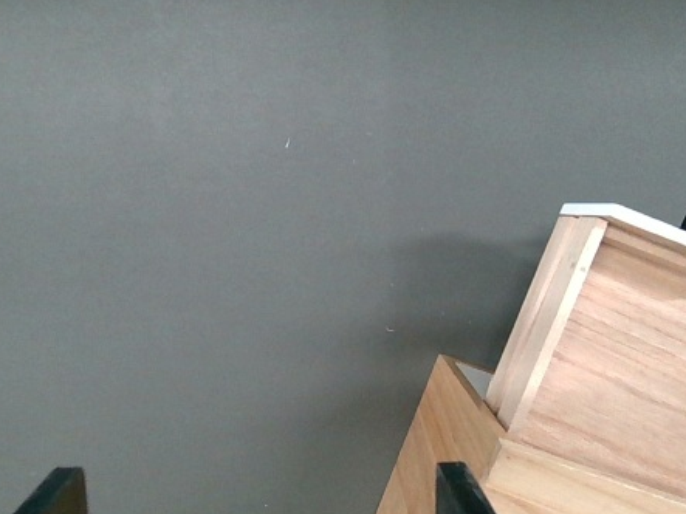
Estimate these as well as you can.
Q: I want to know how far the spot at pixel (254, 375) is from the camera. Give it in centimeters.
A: Approx. 60.3 centimeters
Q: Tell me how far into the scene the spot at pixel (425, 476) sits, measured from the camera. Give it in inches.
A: Approx. 20.3 inches
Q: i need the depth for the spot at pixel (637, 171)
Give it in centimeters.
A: Approx. 58.9 centimeters
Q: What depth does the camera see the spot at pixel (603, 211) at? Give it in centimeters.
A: Approx. 41.4 centimeters
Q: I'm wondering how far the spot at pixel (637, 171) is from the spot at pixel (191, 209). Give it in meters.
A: Approx. 0.427 meters
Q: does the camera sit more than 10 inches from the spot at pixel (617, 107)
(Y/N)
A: Y
